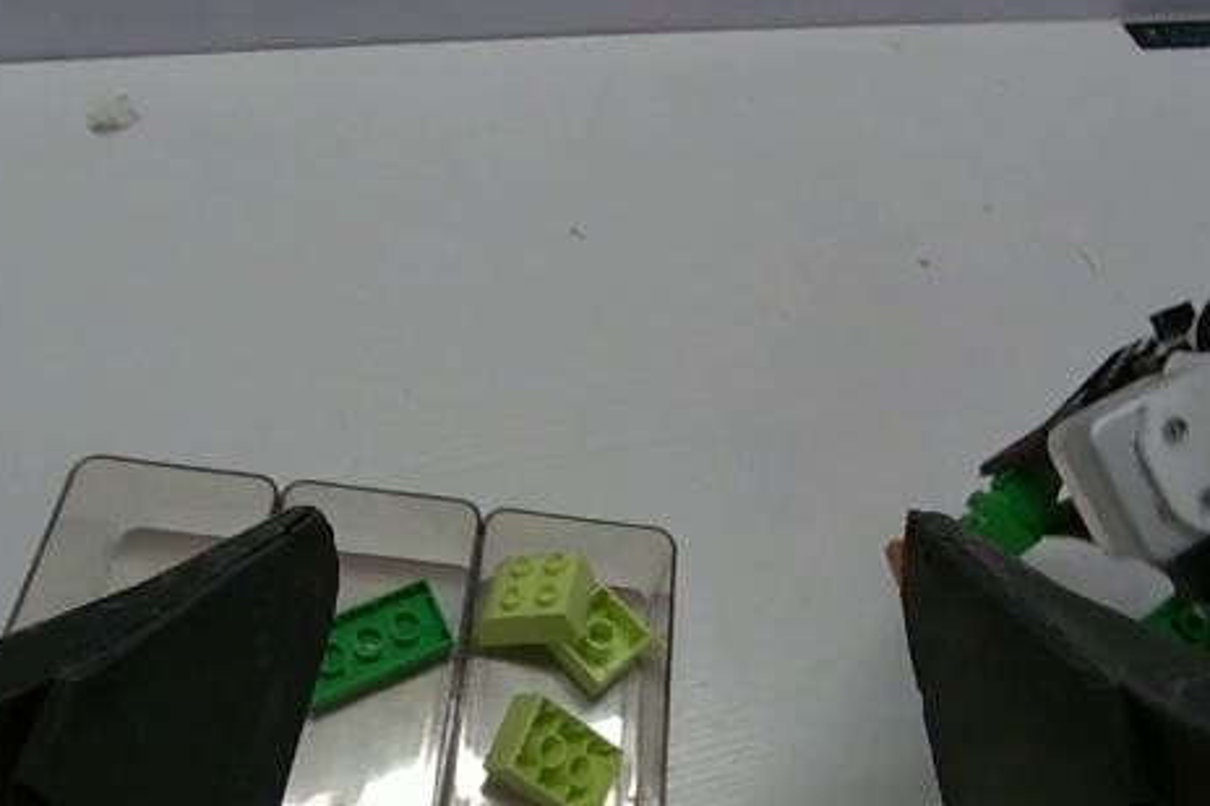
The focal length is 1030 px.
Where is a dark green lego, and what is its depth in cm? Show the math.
Position in the image: (1010, 512)
Endpoints: (979, 493), (1047, 519)
Size in pixels = sqrt((1047 - 979)**2 + (519 - 493)**2) = 73 px
True size ~ 2.8 cm
Distance from the camera = focal length * true size / size in pixels = 1030 * 2.8 / 73 = 39.5 cm
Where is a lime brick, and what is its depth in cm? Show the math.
Position in the image: (541, 593)
Endpoints: (486, 599), (588, 599)
Size in pixels = 588 - 486 = 102 px
True size ~ 4.2 cm
Distance from the camera = focal length * true size / size in pixels = 1030 * 4.2 / 102 = 42.4 cm
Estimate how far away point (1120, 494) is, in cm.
27.2
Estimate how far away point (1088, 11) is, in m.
0.779
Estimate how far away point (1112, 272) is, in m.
0.631
